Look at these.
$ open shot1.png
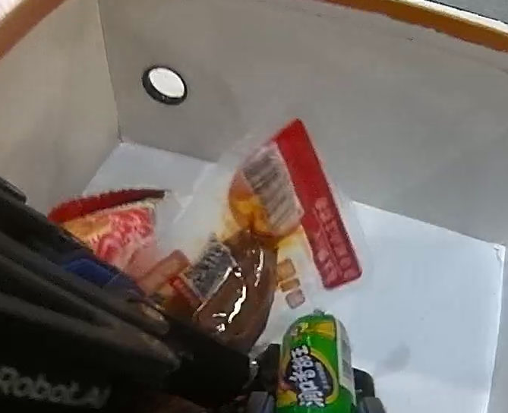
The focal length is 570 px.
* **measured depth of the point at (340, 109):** 0.24 meters
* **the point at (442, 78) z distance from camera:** 0.20 meters
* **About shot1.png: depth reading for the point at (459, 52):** 0.19 meters
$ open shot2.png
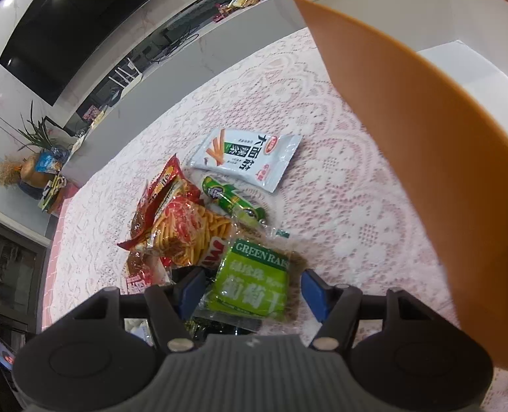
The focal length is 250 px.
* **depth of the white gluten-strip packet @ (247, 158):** 0.24 meters
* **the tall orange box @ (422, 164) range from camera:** 0.11 meters
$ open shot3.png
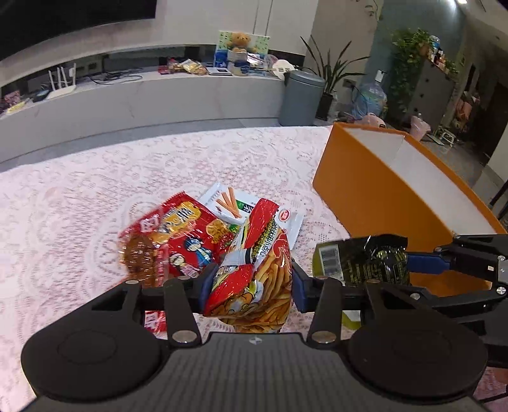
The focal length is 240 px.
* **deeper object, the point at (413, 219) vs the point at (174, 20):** the point at (174, 20)
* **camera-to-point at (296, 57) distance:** 1.57 meters
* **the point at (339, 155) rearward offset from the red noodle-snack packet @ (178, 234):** 0.07 meters
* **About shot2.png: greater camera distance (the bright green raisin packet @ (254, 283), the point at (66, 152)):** the point at (66, 152)
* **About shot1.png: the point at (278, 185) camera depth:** 0.16 meters
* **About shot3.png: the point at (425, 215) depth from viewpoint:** 0.20 meters
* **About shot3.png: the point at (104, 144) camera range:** 1.10 meters
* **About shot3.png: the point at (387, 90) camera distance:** 2.03 meters
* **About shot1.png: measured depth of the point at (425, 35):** 0.19 meters
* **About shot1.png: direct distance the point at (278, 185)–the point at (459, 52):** 0.09 meters
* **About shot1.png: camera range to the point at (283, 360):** 0.14 meters
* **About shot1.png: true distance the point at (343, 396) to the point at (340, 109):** 0.14 meters
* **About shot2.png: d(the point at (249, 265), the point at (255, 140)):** 0.14 meters
